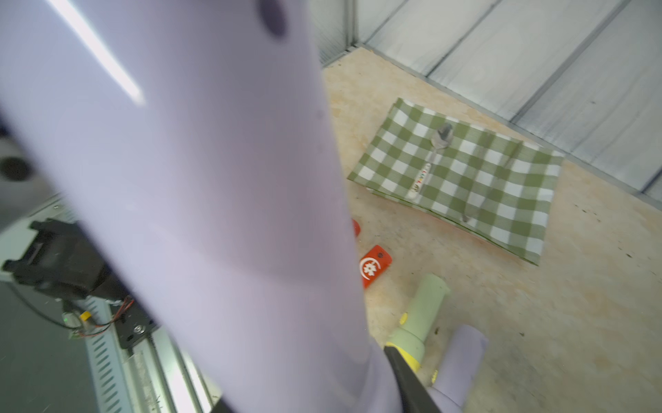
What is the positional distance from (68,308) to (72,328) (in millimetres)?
36

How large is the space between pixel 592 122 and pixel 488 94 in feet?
0.56

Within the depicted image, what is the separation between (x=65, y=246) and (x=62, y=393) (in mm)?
221

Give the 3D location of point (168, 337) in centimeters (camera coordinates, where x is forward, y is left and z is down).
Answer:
(35.5, 24.3, 16.9)

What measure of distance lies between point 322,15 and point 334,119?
28.3cm

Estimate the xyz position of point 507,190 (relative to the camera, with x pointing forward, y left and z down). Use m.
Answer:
(0.391, -0.305, -0.046)

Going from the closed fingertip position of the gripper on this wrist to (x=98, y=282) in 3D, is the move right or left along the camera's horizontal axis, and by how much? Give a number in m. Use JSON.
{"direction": "left", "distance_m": 0.319}

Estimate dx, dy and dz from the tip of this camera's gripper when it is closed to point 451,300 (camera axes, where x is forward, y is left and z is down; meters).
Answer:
(0.243, -0.181, 0.060)

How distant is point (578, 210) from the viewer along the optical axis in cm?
37.4

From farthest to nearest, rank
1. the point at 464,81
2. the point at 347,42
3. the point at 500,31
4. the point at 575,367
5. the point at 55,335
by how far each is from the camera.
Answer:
the point at 347,42
the point at 464,81
the point at 500,31
the point at 55,335
the point at 575,367

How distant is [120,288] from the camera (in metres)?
0.36

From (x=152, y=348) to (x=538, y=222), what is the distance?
24.23 inches

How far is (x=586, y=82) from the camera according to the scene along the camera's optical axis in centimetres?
37.2

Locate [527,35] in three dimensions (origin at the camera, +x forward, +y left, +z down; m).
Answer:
(0.399, -0.344, -0.296)

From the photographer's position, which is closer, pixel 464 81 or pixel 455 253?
pixel 455 253

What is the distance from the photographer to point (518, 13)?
1.288 ft

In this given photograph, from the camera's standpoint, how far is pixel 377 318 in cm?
33.8

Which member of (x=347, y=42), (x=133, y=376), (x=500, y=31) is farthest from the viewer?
(x=347, y=42)

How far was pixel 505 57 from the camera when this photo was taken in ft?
1.43

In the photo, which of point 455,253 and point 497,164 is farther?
point 497,164

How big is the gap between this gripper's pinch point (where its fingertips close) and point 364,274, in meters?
0.25

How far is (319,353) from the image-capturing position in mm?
44

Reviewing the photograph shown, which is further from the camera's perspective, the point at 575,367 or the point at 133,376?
the point at 133,376

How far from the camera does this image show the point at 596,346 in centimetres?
29.5

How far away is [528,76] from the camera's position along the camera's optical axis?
1.386 ft

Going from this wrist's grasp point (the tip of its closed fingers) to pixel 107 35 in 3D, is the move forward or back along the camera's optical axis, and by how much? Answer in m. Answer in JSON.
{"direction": "back", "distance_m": 0.064}
